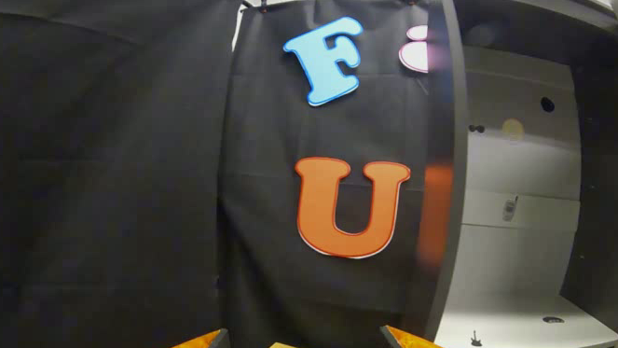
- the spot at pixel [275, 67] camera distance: 0.88 metres.
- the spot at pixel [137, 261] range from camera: 0.64 metres.
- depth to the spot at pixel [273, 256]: 0.79 metres.
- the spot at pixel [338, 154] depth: 0.78 metres.
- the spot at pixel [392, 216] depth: 0.71 metres.
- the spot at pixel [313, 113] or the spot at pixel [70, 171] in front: The spot at pixel [70, 171].
